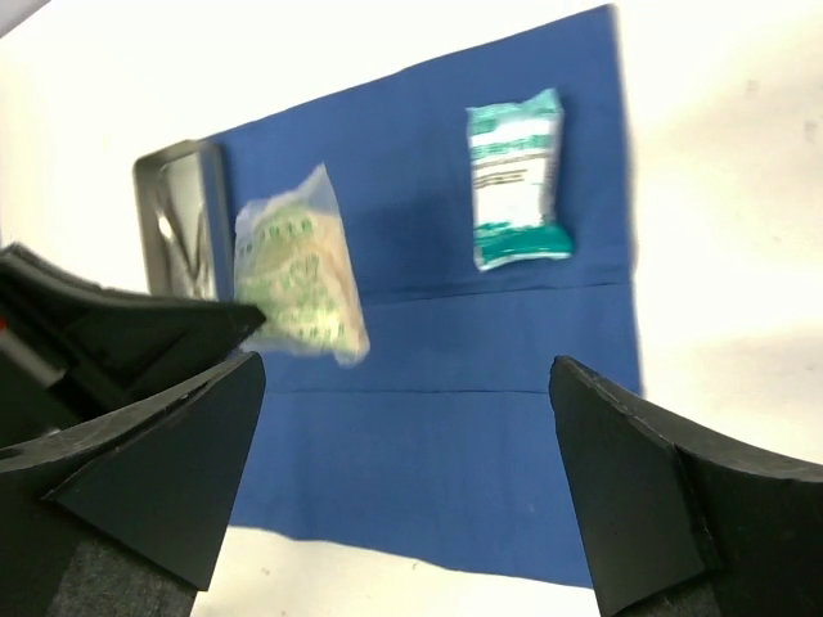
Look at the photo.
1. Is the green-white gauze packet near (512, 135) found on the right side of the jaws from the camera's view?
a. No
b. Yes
b. Yes
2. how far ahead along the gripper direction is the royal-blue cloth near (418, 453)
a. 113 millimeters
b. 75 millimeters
b. 75 millimeters
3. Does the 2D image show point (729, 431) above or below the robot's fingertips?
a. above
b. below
b. below
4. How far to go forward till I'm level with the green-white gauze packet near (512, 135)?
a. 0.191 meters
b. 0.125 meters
a. 0.191 meters
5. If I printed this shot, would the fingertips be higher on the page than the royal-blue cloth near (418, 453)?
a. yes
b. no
a. yes
